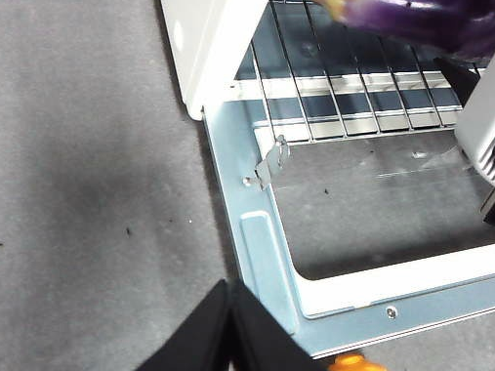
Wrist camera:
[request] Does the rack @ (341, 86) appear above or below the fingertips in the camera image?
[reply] Above
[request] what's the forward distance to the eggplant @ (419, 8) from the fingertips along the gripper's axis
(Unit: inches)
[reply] 6.6 inches
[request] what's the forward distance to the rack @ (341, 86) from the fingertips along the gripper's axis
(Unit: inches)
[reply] 8.7 inches
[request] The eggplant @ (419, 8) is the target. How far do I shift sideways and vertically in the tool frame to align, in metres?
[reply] 0.106 metres to the right and 0.076 metres up
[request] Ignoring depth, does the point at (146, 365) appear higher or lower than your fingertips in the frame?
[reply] Lower
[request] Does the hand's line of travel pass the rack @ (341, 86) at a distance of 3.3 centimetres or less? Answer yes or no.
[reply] No
